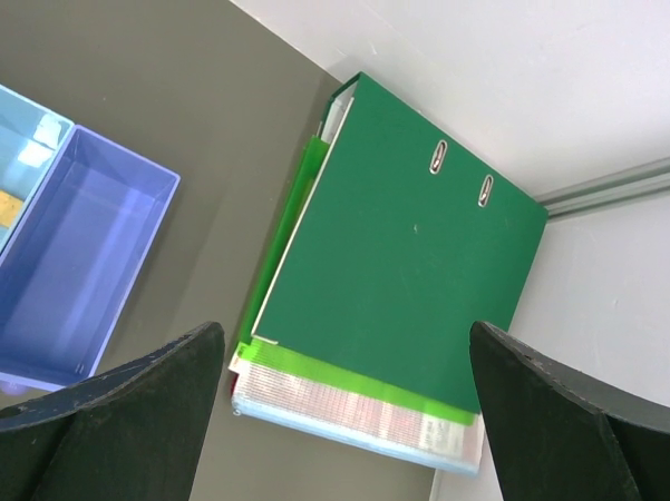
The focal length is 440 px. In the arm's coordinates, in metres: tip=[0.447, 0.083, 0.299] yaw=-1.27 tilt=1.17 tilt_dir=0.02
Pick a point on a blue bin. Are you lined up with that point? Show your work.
Blue bin: pixel (73, 256)
Spot straight below the gripper: (172, 349)
Gap right in the picture ≈ -0.082 m
Gap up in the picture ≈ 0.070 m
Picture right, in the arm's axes = (cos(yaw), sin(yaw)) = (cos(-1.27), sin(-1.27)) = (0.296, -0.955)
Picture up, in the arm's axes = (-sin(yaw), cos(yaw)) = (0.955, 0.296)
Move = gap right · picture right + gap up · picture up = -0.082 · (0.296, -0.955) + 0.070 · (0.955, 0.296) = (0.043, 0.099) m
Goal = tip + move = (0.447, 0.083) + (0.043, 0.099) = (0.490, 0.182) m
Length of the move = √(0.043² + 0.099²) = 0.108 m
Lined up (within 0.02 m)? 0.108 ≥ 0.02, so no
